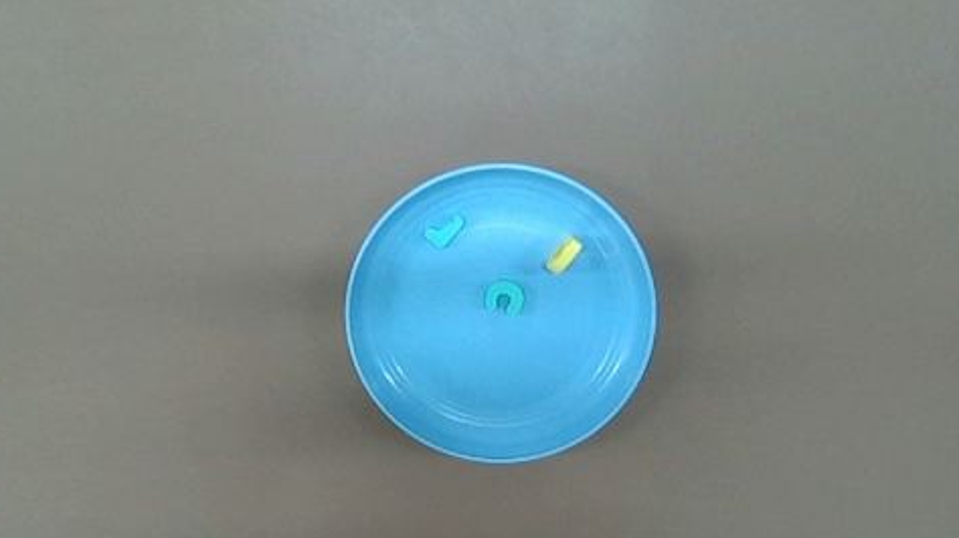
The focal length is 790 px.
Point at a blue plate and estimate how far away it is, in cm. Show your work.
Pixel: (500, 356)
Endpoints: (346, 313), (654, 313)
Apparent span = 654 - 346 = 308 px
True span ≈ 19.6 cm
Distance = focal length × true span / apparent span = 790 × 19.6 / 308 = 50.3 cm
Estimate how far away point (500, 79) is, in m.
0.487
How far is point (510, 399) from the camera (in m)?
0.535
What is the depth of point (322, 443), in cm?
56.3
